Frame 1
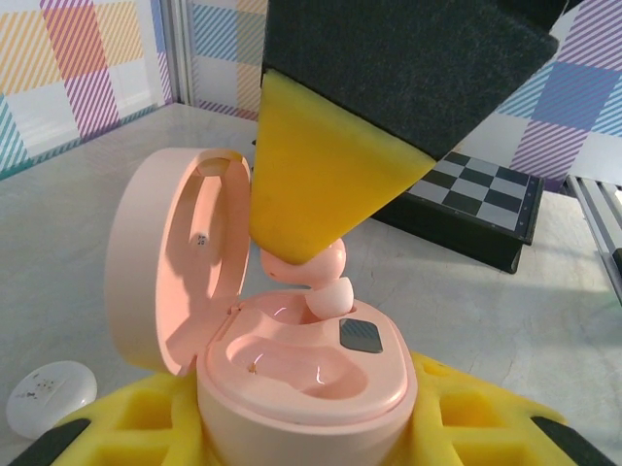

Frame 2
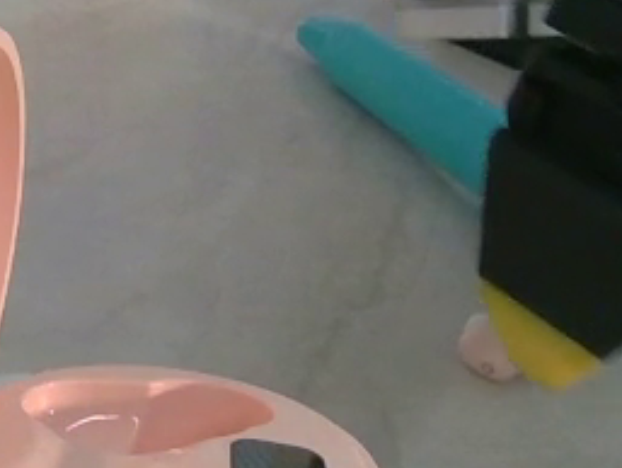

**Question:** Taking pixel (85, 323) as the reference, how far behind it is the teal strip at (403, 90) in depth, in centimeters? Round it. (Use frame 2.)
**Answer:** 11 cm.

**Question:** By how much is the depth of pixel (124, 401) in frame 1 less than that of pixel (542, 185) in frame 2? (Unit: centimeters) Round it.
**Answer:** 16 cm.

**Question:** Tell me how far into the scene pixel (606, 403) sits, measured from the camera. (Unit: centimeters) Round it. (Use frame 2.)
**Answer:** 34 cm.

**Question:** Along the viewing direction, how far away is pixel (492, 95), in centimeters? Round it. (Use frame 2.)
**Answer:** 50 cm.

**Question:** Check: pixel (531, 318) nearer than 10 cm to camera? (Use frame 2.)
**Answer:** No.

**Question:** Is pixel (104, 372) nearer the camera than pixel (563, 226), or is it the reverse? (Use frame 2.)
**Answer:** Pixel (104, 372).

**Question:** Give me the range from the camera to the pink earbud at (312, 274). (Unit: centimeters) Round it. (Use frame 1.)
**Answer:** 9 cm.

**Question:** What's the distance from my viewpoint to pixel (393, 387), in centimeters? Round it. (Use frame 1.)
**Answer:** 6 cm.

